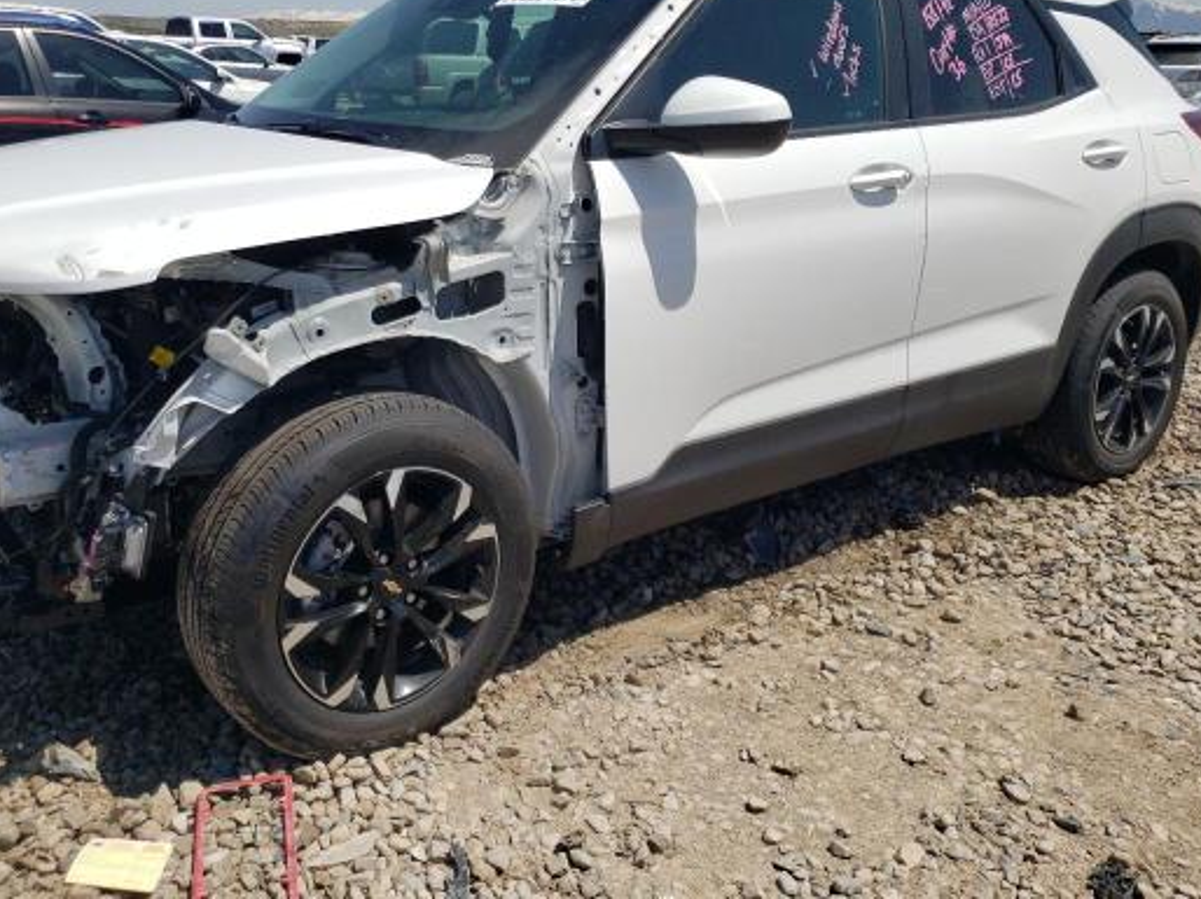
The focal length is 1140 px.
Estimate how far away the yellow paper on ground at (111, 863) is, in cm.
237.7
